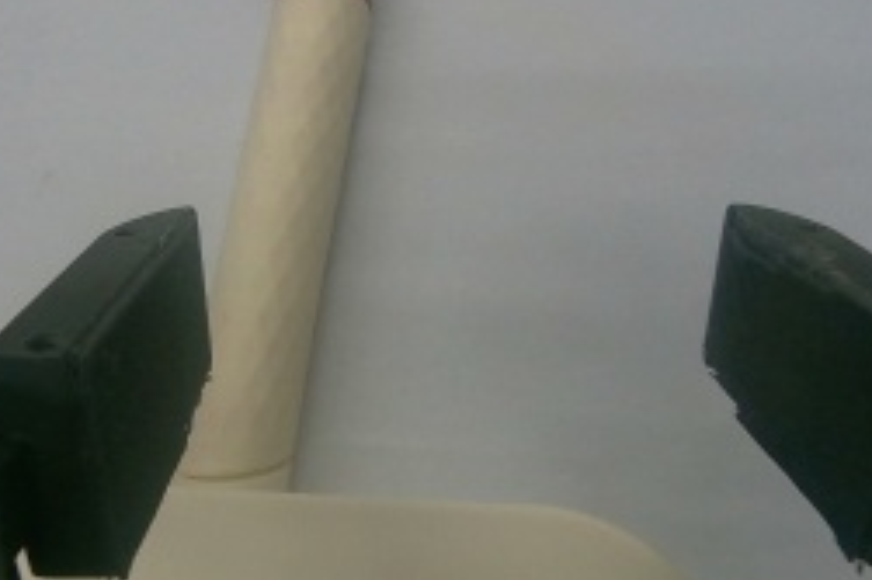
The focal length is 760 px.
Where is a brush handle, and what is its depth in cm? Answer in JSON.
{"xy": [300, 210], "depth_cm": 15.8}
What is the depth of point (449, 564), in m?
0.129
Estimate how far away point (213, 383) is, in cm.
14.3
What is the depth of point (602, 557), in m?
0.126
